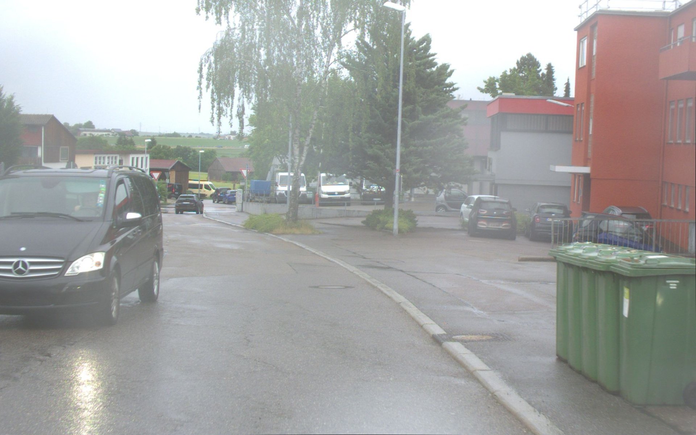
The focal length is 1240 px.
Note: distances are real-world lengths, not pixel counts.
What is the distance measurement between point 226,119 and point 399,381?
37891 mm

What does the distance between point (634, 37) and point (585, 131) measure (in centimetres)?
803

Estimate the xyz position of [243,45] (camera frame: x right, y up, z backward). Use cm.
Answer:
(-394, 640, -4780)

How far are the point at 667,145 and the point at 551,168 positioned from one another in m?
13.3

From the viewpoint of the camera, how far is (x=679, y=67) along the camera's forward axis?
43584mm

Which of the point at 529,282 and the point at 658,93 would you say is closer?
the point at 529,282

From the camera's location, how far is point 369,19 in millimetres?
46579

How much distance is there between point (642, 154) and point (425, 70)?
10633 mm

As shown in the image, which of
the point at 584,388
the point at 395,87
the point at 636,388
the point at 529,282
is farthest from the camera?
the point at 395,87

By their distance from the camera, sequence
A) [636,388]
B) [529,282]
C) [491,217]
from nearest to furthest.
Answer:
[636,388] → [529,282] → [491,217]

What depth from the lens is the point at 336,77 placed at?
47055 mm

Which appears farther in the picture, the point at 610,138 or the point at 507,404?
the point at 610,138

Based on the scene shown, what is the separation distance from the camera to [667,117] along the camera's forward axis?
52381 millimetres

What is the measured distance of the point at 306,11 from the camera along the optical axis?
48268mm

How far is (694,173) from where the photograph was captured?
159 feet

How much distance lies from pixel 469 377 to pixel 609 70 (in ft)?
143

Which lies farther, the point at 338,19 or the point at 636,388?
the point at 338,19

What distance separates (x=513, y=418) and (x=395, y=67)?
41.0 m

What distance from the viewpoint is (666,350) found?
8.78 meters

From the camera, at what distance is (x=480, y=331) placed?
1436cm

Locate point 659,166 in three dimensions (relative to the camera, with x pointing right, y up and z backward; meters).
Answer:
(13.28, 1.95, -52.58)

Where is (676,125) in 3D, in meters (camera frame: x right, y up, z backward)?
(13.93, 3.66, -52.28)

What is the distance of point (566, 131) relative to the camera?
65310 mm
